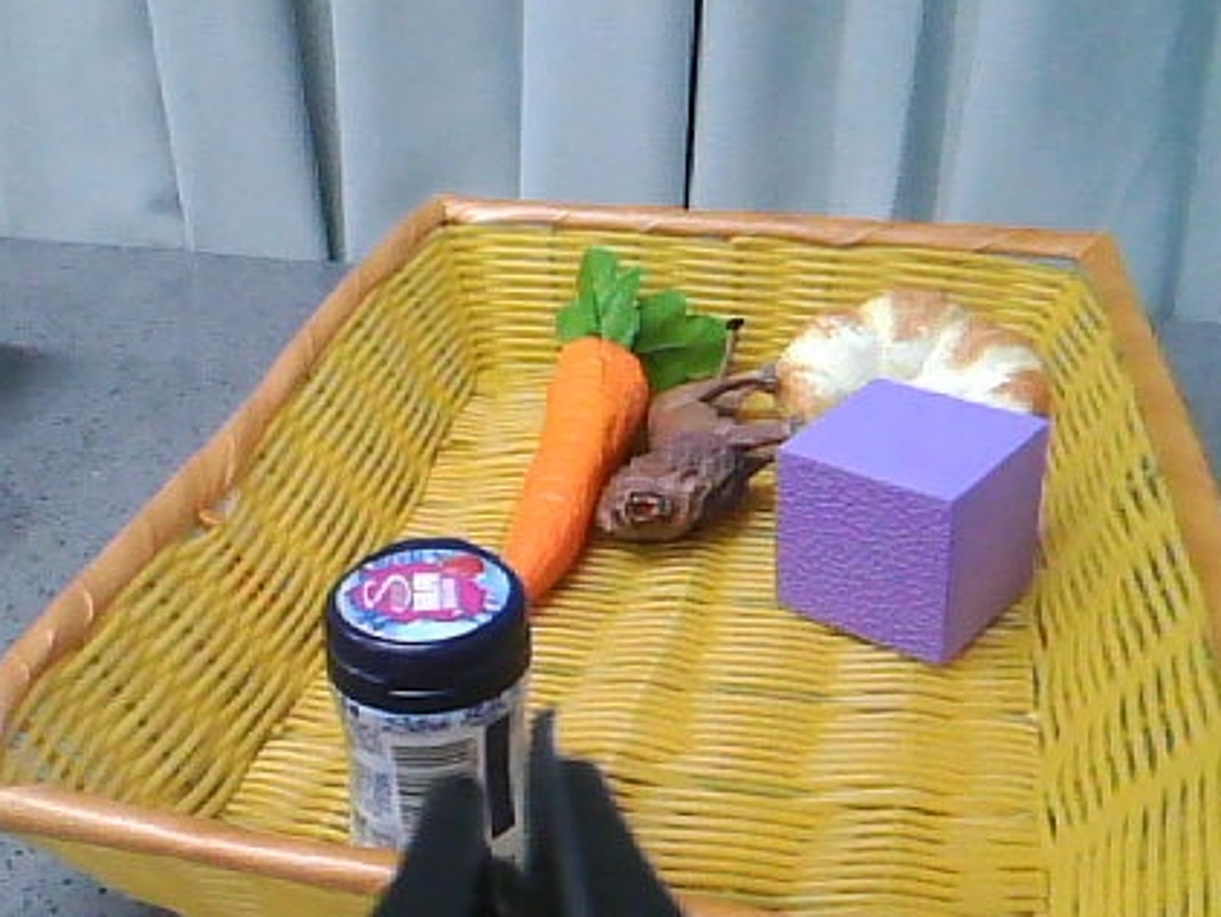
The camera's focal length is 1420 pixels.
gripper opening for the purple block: 8.3 cm.
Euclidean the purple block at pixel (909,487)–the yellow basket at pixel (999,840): 10.1 cm.
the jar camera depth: 32.0 cm.
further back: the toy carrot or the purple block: The toy carrot.
